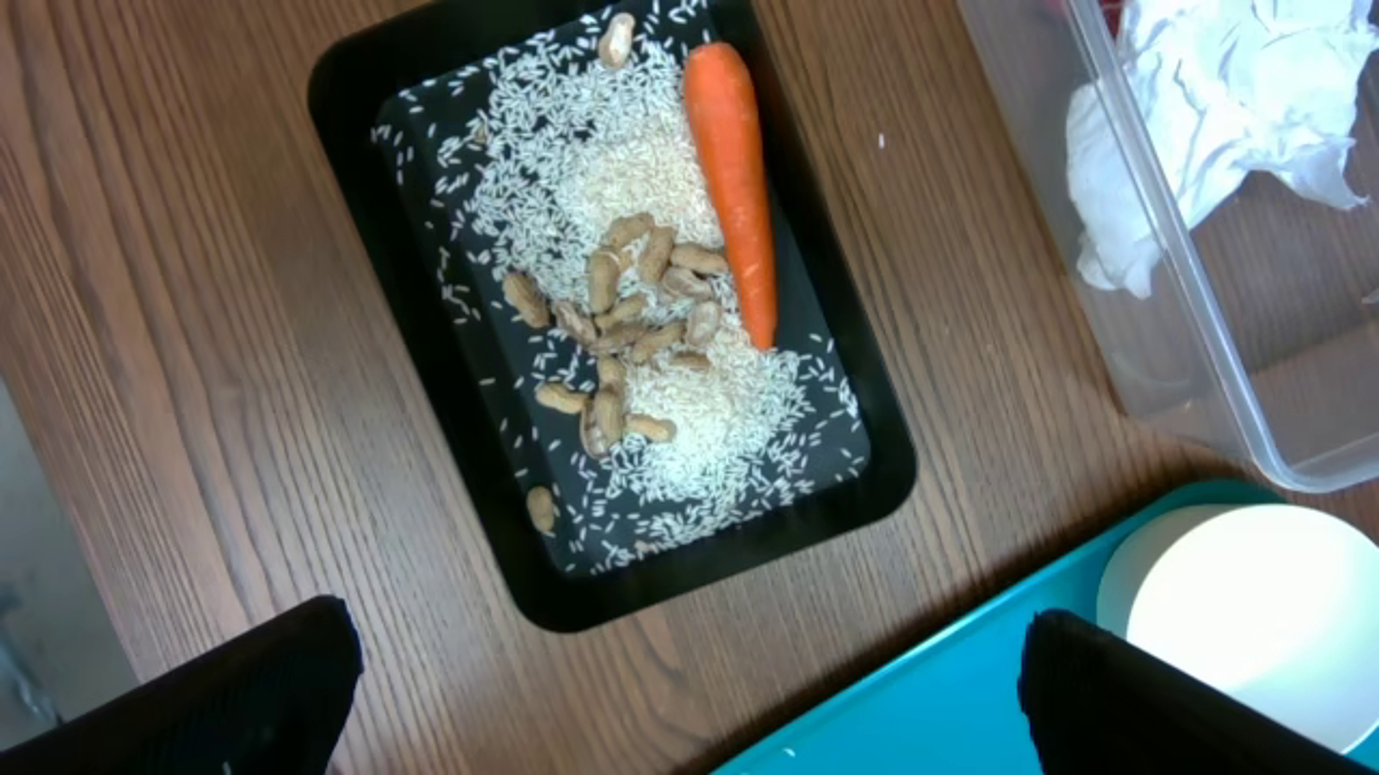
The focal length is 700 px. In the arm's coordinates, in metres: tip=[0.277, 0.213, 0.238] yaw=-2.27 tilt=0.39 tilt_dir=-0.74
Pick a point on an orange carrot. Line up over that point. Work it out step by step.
Orange carrot: at (720, 97)
Where the gripper would land: (680, 427)
Offset right in the picture ≈ 0.015 m
Offset up in the picture ≈ 0.143 m
Picture right, in the arm's axes = (cos(yaw), sin(yaw)) = (cos(-2.27), sin(-2.27)) = (-0.644, -0.765)
Picture up, in the arm's axes = (-sin(yaw), cos(yaw)) = (0.765, -0.644)
Move = offset right × picture right + offset up × picture up = 0.015 × (-0.644, -0.765) + 0.143 × (0.765, -0.644) = (0.100, -0.104) m
Target = tip + move = (0.277, 0.213) + (0.100, -0.104) = (0.377, 0.109) m
Distance to move = √(0.100² + (-0.104)²) = 0.144 m
Lined up already (within 0.02 m)? 0.144 ≥ 0.02, so no
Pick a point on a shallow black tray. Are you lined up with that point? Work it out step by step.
Shallow black tray: at (423, 44)
Where the gripper would land: (680, 427)
Offset right in the picture ≈ -0.115 m
Offset up in the picture ≈ 0.169 m
Picture right, in the arm's axes = (cos(yaw), sin(yaw)) = (cos(-2.27), sin(-2.27)) = (-0.644, -0.765)
Picture up, in the arm's axes = (-sin(yaw), cos(yaw)) = (0.765, -0.644)
Move = offset right × picture right + offset up × picture up = -0.115 × (-0.644, -0.765) + 0.169 × (0.765, -0.644) = (0.203, -0.021) m
Target = tip + move = (0.277, 0.213) + (0.203, -0.021) = (0.480, 0.192) m
Distance to move = √(0.203² + (-0.021)²) = 0.204 m
Lined up (within 0.02 m)? 0.204 ≥ 0.02, so no
